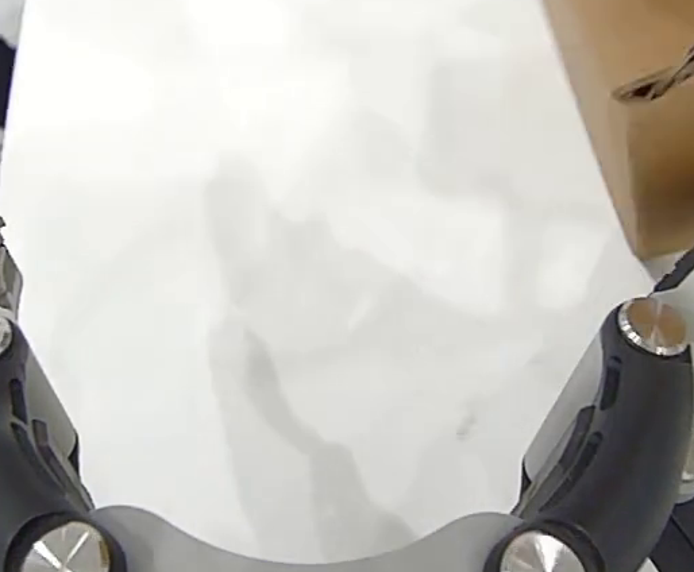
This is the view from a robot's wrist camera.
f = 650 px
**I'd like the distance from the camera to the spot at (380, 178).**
17.2 centimetres.

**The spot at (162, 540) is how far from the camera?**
6.9 centimetres.

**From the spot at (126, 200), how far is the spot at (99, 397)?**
6.0 centimetres.

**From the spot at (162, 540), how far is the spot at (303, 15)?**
16.4 centimetres.

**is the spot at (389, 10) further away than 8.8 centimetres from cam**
Yes.

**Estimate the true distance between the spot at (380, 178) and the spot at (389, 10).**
5.2 centimetres.

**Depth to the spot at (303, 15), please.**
19.3 centimetres.

